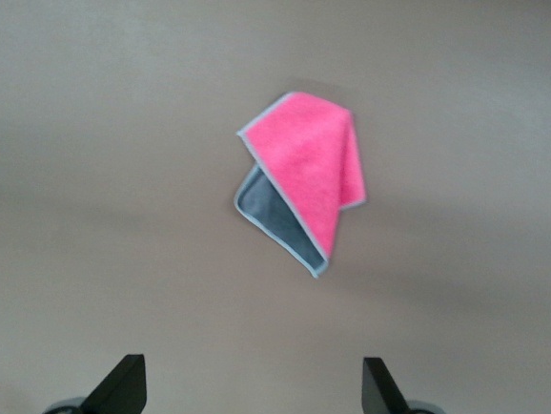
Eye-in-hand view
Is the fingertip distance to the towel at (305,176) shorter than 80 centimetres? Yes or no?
yes
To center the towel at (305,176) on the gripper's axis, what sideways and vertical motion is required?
right 4.3 centimetres, up 9.1 centimetres
